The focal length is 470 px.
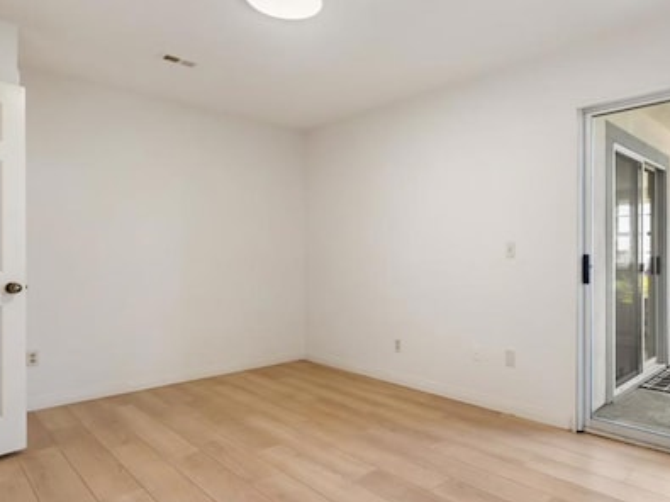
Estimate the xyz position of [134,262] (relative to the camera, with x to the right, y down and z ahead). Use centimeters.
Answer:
(-161, 9, 421)

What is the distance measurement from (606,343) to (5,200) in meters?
3.87

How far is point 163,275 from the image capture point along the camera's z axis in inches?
171

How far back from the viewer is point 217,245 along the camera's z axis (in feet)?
15.3

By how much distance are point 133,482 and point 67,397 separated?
5.54 feet

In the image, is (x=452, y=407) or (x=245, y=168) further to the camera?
(x=245, y=168)

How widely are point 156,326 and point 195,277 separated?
529 mm

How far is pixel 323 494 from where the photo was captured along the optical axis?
7.35 ft

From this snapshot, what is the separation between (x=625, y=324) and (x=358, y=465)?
240 cm

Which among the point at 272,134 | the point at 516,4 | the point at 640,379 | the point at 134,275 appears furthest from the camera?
the point at 272,134

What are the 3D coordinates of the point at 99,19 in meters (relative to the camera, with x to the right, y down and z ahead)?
(-1.31, -1.32, 2.93)

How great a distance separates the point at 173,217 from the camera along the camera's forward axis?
4.40 meters

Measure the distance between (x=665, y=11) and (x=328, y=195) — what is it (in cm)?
327

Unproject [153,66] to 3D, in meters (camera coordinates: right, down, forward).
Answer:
(-1.25, -1.31, 3.60)

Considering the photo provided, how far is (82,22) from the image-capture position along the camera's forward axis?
9.78 feet

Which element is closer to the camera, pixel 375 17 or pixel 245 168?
pixel 375 17

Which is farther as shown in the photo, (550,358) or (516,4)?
(550,358)

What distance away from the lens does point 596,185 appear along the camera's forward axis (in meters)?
2.95

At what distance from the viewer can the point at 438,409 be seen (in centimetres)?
335

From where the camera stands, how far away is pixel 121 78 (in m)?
3.88

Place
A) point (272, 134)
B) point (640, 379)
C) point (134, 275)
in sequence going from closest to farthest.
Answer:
point (640, 379)
point (134, 275)
point (272, 134)

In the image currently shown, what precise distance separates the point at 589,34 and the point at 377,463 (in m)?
2.80

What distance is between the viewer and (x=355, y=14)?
2.65 m
